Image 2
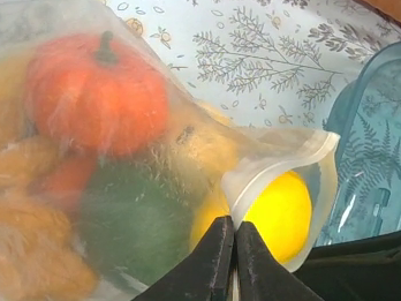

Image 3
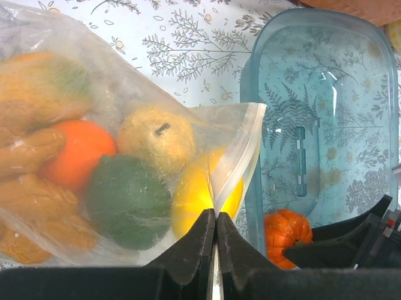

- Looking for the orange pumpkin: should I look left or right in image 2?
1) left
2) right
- 1
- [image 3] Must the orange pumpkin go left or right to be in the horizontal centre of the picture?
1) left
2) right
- 1
